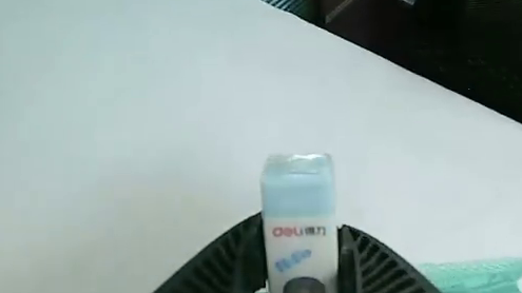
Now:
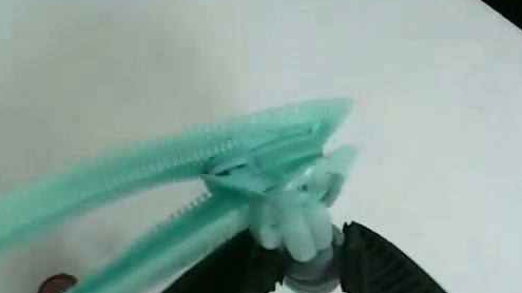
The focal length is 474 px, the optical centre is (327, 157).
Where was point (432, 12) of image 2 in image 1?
[516, 152]
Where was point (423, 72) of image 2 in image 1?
[518, 200]
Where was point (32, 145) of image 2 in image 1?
hidden
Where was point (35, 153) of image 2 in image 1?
hidden
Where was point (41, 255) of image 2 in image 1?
out of view
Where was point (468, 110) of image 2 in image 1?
out of view
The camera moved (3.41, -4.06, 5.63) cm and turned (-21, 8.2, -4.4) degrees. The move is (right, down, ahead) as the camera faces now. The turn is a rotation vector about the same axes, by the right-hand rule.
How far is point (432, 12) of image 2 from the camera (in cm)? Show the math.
Match in image 1: (516, 152)
Lens distortion: small
Without the rotation = (516, 152) rotated by (21, -8.2, 4.4) degrees = (457, -13)
Parallax in x = 457 - 432 = 25 px
Pixels from centre = 457 - 327 = 130 px
Depth = (focal length * move right - pixels from centre * move ahead) / parallax = (474 * 3.41 - 130 * 5.63) / 25 = (1616.34 - 731.9) / 25 = 884.44 / 25 = 35.4 cm
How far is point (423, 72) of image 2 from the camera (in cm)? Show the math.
Match in image 1: (518, 200)
Lens distortion: small
Without the rotation = (518, 200) rotated by (21, -8.2, 4.4) degrees = (450, 37)
Parallax in y = 37 - 72 = -35 px
Pixels from centre = 37 - 157 = -120 px
Depth = (focal length * move down - pixels from centre * move ahead) / parallax = (474 * (-4.06) - (-120) * 5.63) / (-35) = (-1924.44 - (-675.6)) / (-35) = -1248.84 / (-35) = 35.7 cm
